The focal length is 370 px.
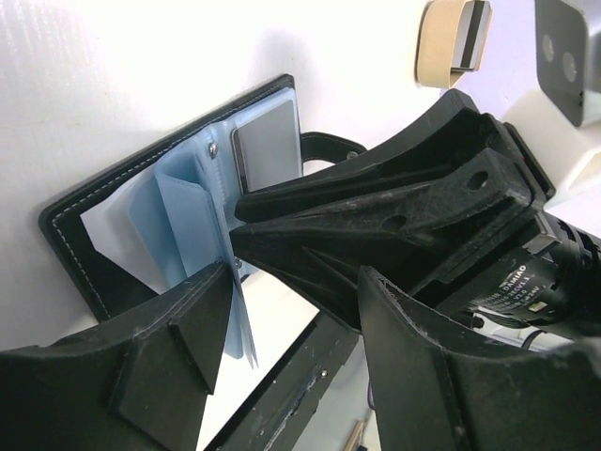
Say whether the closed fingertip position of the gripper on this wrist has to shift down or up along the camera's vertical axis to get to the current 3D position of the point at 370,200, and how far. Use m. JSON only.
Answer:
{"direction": "up", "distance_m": 0.028}

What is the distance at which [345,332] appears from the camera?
468mm

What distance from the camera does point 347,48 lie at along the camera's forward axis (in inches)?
11.00

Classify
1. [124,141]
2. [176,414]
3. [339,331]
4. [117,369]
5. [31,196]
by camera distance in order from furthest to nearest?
1. [339,331]
2. [124,141]
3. [31,196]
4. [176,414]
5. [117,369]

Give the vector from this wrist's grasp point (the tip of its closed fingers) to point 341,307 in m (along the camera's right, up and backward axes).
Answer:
(0.022, -0.022, -0.028)

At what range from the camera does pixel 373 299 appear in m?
0.112

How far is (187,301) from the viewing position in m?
0.100

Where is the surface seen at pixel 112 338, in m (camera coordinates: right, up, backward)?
(-0.038, -0.022, -0.072)

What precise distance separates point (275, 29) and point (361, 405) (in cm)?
70.4

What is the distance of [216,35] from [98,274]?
0.113m

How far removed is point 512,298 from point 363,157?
0.094 m

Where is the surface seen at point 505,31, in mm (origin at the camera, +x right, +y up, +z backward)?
(332, 326, -600)

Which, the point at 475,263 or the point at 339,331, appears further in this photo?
the point at 339,331

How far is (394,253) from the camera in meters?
0.158

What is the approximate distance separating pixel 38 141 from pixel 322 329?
33.0 centimetres

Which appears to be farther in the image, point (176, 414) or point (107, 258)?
point (107, 258)

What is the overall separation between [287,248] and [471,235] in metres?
0.077

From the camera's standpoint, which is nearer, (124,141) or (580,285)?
(124,141)

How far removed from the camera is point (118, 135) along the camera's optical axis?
0.132 meters

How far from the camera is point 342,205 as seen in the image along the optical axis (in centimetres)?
15.7

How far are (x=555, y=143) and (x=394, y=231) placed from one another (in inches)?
2.71

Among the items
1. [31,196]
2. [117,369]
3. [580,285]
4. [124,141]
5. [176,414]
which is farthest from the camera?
[580,285]

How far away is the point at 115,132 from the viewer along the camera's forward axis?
131mm

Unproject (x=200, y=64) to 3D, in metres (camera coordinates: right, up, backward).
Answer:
(-0.045, 0.071, -0.157)

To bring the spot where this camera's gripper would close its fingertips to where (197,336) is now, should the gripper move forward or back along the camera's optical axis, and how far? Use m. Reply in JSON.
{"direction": "back", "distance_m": 0.046}

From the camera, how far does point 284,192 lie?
0.180 metres

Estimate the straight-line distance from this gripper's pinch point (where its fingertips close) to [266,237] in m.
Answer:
0.023
